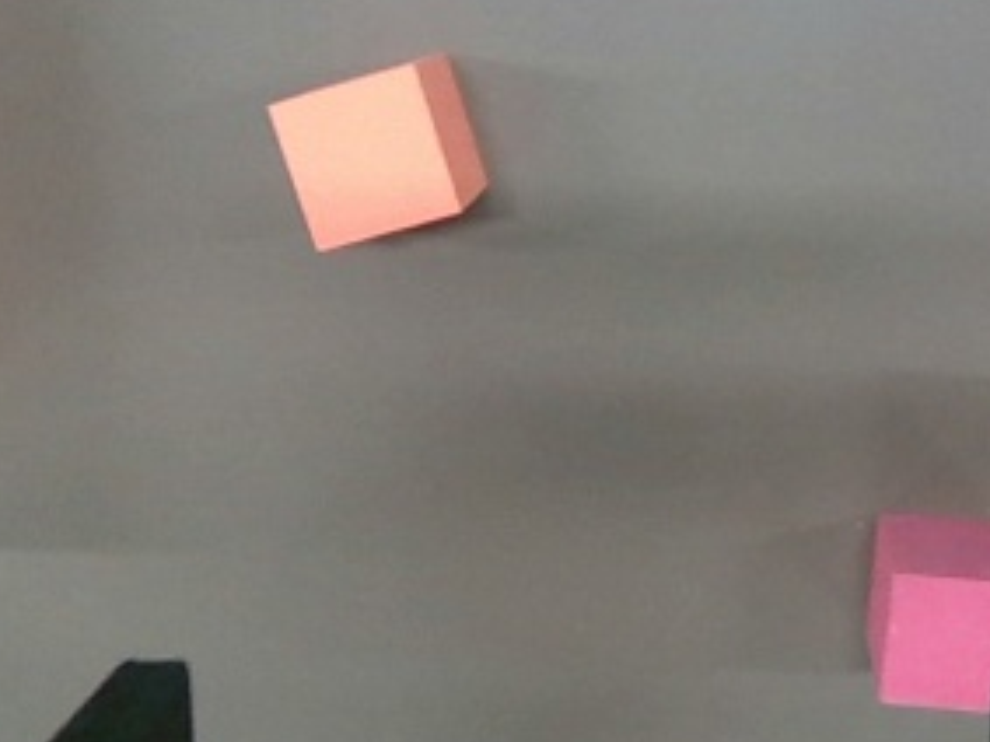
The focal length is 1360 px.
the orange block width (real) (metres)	0.073
